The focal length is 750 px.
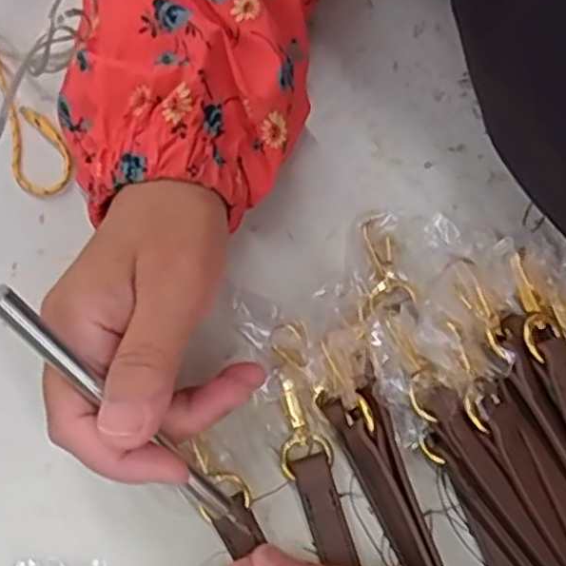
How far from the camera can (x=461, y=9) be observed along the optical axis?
0.313m

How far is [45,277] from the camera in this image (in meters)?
0.360

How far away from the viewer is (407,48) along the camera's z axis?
1.255ft

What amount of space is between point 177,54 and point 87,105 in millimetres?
49

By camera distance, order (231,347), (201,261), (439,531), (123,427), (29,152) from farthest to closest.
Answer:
(29,152) > (231,347) > (439,531) > (201,261) > (123,427)

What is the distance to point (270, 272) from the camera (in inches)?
13.70

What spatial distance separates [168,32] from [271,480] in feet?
0.623

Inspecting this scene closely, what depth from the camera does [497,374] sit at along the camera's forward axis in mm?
303

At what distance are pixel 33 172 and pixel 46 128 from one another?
0.075 ft

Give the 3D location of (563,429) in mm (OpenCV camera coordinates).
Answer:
(115, 60, 304)

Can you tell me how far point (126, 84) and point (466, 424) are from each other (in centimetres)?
19.1

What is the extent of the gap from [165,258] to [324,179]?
0.401 feet

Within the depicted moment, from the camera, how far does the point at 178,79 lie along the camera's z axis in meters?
0.297

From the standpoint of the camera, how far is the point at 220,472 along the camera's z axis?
315 millimetres

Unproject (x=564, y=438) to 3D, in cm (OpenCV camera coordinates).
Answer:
(11.6, 6.4, 30.4)

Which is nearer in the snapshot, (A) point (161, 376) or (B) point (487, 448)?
(A) point (161, 376)

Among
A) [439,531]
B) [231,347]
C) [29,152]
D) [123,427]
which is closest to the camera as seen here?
[123,427]

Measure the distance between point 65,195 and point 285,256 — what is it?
11.1cm

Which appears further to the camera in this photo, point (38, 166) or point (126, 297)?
point (38, 166)

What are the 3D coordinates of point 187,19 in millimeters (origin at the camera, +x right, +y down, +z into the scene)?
(-37, -102, 298)

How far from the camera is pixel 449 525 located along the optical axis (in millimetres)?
309

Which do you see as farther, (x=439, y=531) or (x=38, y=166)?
(x=38, y=166)

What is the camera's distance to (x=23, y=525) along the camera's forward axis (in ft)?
1.046
